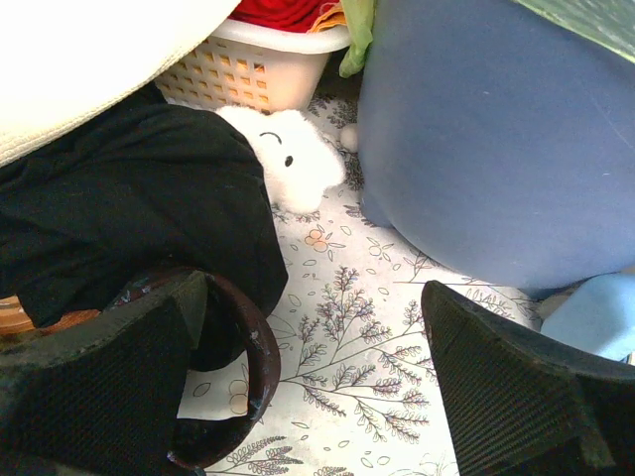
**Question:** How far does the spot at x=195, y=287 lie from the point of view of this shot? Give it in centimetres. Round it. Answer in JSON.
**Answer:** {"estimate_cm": 14}

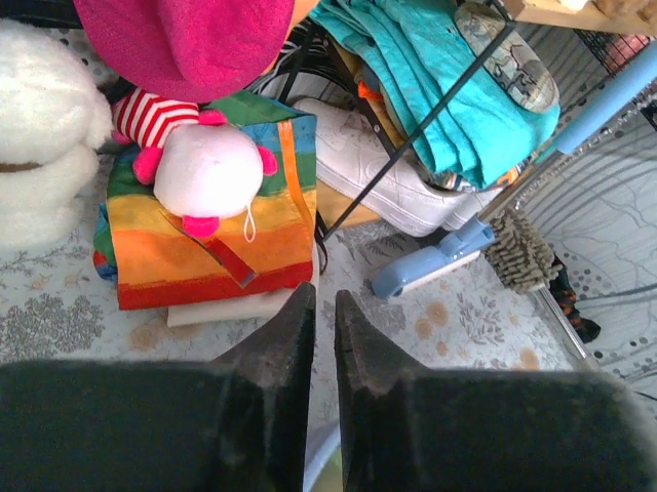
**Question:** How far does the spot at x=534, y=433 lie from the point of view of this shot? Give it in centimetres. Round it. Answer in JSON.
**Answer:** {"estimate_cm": 3}

